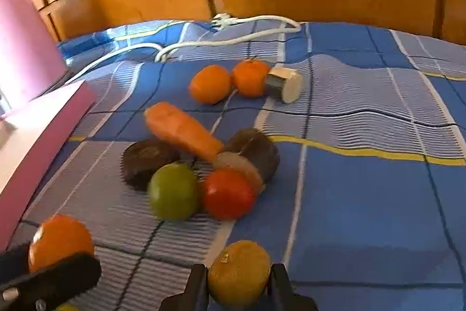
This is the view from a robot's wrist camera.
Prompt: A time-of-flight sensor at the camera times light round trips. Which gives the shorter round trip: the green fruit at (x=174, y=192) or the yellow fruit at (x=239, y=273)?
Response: The yellow fruit.

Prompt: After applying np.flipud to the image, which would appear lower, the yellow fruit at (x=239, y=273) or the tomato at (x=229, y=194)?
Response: The tomato.

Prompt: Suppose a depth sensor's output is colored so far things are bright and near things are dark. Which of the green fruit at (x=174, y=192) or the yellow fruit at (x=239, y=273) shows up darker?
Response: The yellow fruit.

